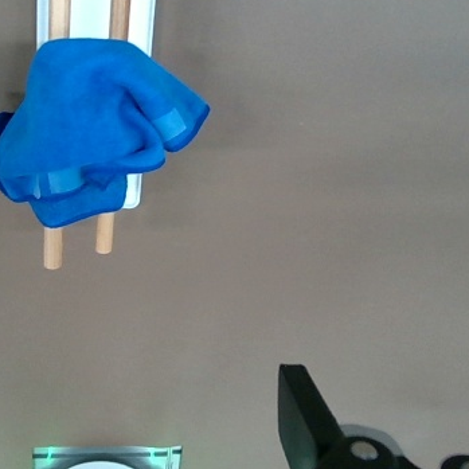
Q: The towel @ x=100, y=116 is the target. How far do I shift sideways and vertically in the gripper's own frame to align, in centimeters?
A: Move 3.1 centimeters to the left and 8.8 centimeters up.
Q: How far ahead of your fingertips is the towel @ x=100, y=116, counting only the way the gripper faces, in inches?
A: Something like 8.0 inches.
